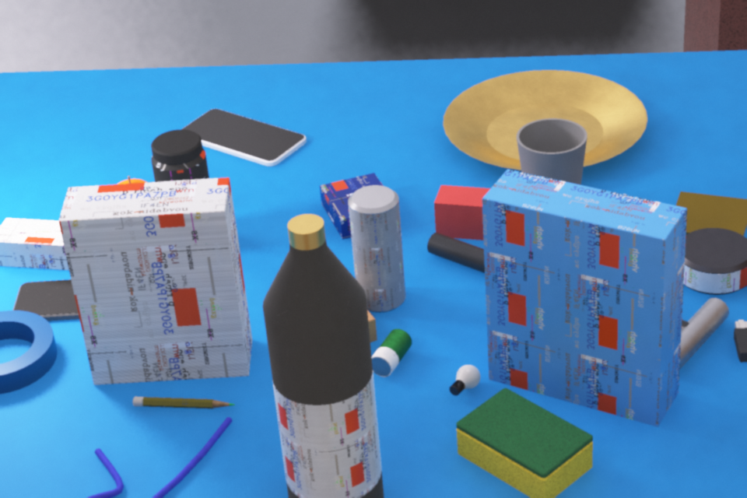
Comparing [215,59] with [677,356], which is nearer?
[677,356]

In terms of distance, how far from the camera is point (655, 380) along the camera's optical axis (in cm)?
150.7

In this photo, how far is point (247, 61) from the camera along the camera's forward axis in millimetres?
3737

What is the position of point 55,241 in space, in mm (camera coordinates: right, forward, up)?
(-362, 1820, 8)

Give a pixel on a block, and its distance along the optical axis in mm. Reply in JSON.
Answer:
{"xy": [460, 212], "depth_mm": 1810}

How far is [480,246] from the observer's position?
1.815 meters

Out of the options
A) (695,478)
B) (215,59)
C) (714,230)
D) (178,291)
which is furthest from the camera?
(215,59)

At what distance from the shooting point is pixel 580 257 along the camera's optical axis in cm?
147.3

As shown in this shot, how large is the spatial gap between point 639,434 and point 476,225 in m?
0.376

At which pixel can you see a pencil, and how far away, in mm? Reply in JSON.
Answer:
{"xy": [178, 402], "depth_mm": 1607}

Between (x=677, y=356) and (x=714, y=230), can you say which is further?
(x=714, y=230)

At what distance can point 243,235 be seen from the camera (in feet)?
6.129

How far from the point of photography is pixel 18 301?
1.774 meters

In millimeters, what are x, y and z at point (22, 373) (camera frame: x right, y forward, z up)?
(-362, 1649, -128)

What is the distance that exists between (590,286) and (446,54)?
2267mm

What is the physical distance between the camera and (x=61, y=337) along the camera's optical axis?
67.98 inches

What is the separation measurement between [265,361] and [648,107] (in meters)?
0.672

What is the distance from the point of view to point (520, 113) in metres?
2.050

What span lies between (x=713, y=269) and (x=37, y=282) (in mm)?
748
